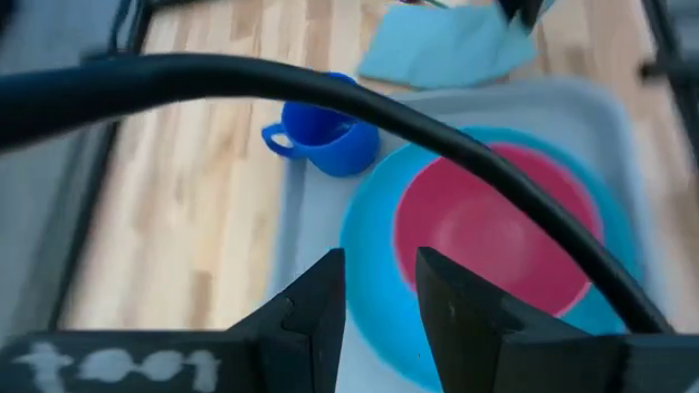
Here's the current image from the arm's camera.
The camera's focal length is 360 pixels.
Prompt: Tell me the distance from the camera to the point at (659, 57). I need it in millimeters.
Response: 369 millimeters.

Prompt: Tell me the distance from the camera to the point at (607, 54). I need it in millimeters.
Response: 390 millimeters.

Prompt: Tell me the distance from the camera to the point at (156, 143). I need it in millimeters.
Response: 551 millimeters.

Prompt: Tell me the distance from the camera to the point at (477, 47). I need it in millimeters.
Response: 439 millimeters.

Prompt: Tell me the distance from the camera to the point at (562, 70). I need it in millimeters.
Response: 398 millimeters.

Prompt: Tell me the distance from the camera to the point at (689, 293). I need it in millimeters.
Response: 296 millimeters.

